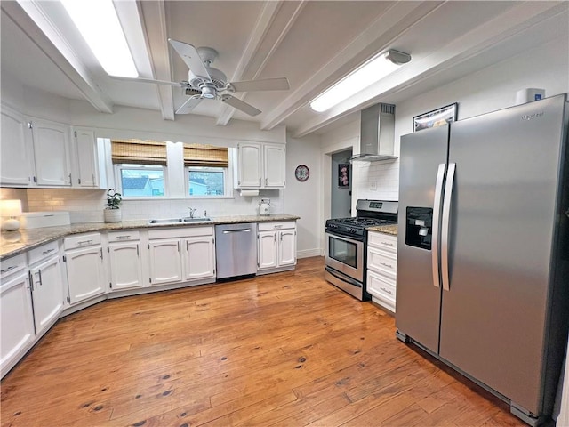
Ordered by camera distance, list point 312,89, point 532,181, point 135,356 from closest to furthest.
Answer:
point 532,181 → point 135,356 → point 312,89

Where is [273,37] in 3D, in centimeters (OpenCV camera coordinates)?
(-8, -132, 183)

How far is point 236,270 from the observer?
147 inches

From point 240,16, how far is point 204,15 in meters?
0.25

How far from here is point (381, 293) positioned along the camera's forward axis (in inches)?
109

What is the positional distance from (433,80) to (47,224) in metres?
4.65

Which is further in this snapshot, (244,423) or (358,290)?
(358,290)

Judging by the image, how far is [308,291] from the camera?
3330 millimetres

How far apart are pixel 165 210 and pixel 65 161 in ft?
4.29

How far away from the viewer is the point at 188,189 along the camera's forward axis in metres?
3.97

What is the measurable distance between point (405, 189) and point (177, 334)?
2513 millimetres

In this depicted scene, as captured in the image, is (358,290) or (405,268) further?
(358,290)

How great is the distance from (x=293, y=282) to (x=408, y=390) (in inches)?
83.1

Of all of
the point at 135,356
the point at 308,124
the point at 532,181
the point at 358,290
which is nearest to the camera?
the point at 532,181

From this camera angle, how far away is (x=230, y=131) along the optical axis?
4.00 m

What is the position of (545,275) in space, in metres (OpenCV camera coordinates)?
(1.40, 0.33, 1.30)

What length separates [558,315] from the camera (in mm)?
1370

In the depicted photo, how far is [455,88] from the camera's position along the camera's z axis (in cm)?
250

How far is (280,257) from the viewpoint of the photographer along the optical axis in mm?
4039

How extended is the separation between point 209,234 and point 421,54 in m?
3.16

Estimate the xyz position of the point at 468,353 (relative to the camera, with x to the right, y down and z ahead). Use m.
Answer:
(1.27, 0.97, 1.68)

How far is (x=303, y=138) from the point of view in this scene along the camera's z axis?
489 cm

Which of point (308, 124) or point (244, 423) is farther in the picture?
point (308, 124)
